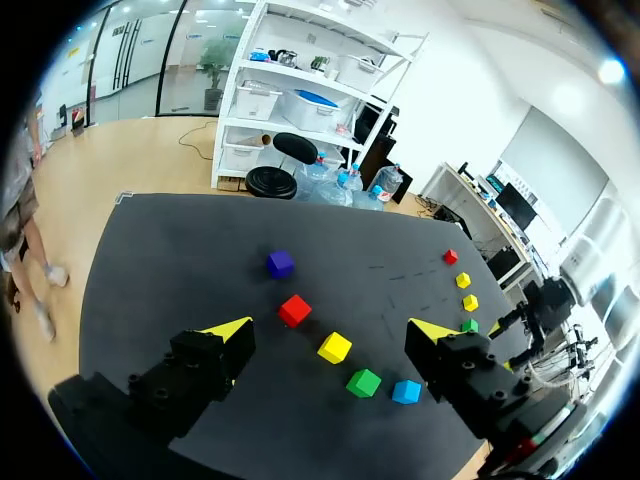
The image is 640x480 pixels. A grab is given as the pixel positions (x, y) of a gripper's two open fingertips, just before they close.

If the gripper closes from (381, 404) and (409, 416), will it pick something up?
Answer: No

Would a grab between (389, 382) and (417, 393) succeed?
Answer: Yes

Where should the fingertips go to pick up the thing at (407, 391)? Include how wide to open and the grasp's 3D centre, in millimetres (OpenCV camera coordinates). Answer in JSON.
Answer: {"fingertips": [[400, 410], [404, 376]], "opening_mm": 59, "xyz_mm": [111, 228, 249]}

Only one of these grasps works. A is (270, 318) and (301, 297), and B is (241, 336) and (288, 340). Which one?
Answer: A

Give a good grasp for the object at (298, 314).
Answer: [[279, 301], [306, 327]]

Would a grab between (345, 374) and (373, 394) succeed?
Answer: Yes

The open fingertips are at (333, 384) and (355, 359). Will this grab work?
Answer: No

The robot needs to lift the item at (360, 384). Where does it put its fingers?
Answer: [[349, 363], [370, 404]]

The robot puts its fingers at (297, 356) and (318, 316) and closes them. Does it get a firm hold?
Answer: No

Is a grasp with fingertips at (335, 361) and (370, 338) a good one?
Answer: No

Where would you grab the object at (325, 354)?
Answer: [[315, 339], [346, 360]]

